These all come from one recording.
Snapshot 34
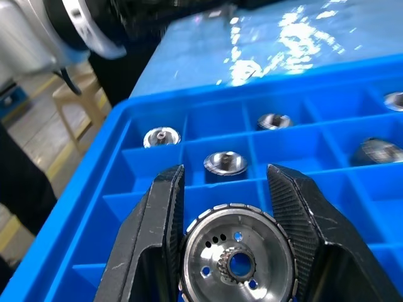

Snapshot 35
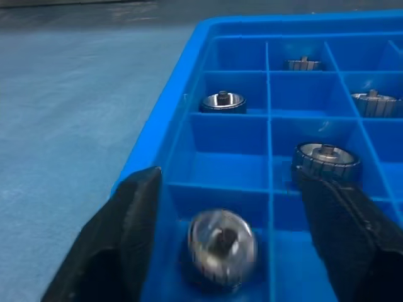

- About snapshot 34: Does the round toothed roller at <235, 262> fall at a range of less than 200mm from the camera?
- yes
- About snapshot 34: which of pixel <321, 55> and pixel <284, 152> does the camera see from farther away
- pixel <321, 55>
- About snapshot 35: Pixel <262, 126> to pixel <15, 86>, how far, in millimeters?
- 347mm
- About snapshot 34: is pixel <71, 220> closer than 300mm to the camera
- yes
